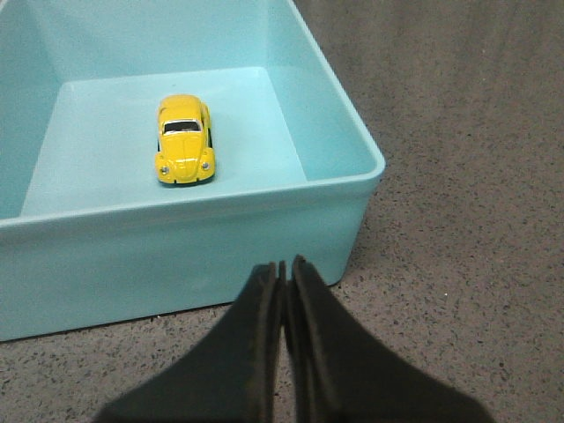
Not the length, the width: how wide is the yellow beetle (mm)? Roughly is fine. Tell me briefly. The yellow beetle: about 44mm.
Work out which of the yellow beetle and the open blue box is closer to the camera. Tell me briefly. Closer: the open blue box
